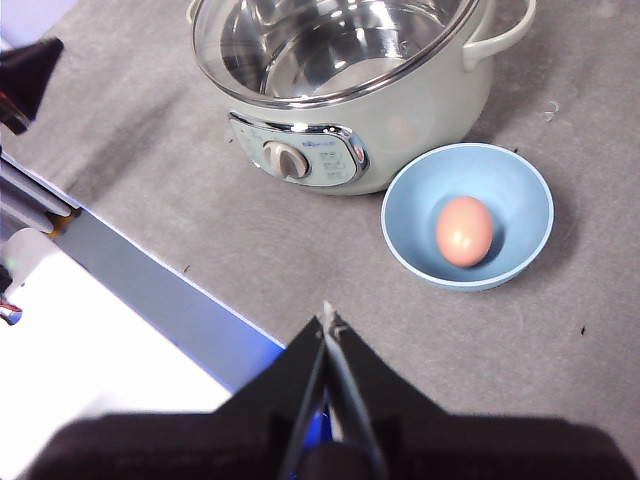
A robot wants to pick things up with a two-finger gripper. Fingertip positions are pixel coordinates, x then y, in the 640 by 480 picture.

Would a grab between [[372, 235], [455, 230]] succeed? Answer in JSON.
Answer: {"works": true}

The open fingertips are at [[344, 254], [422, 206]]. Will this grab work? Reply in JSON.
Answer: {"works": false, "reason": "slips"}

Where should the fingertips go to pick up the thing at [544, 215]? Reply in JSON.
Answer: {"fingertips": [[473, 228], [563, 225]]}

